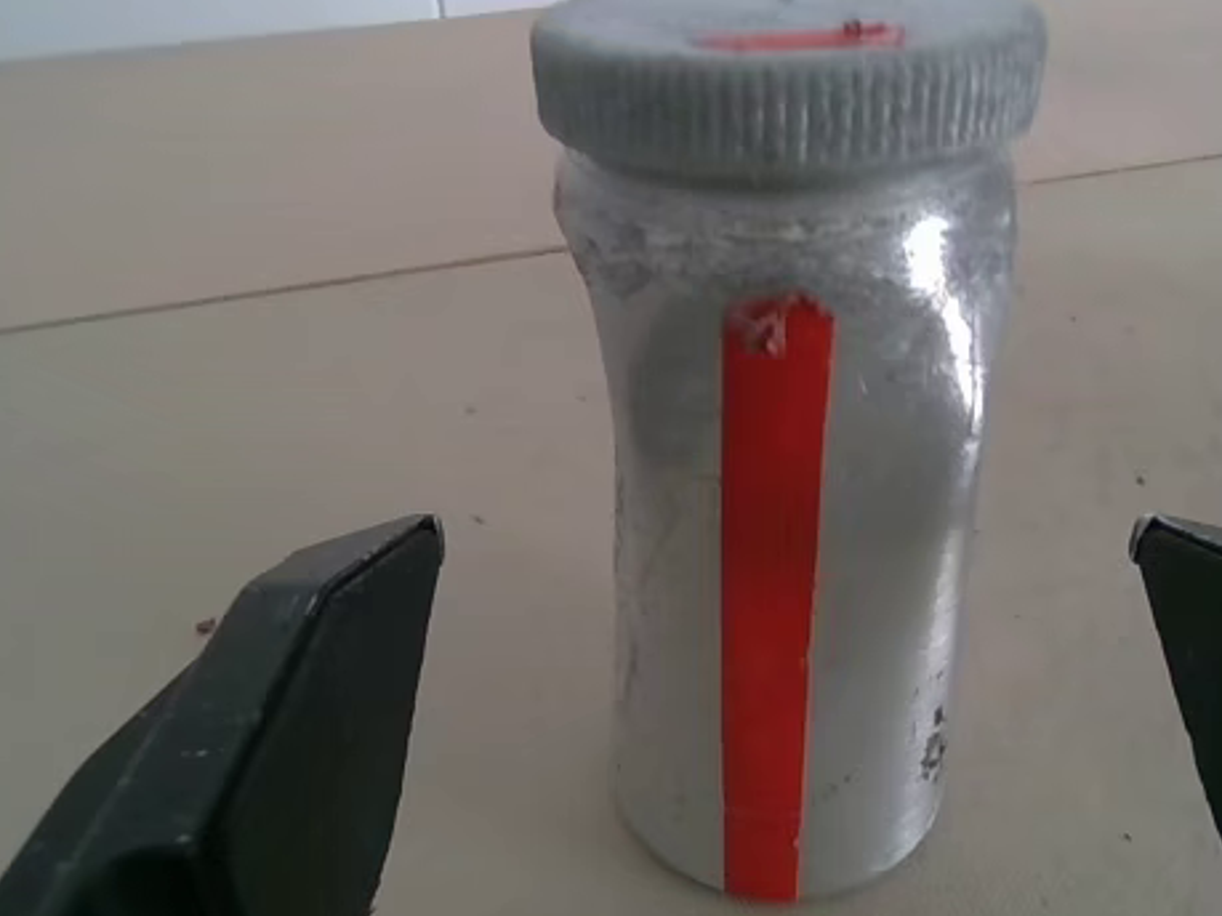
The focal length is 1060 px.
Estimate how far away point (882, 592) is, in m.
0.114
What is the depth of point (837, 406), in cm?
9.8
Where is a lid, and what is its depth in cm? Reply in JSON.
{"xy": [784, 73], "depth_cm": 8.1}
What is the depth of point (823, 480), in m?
0.103
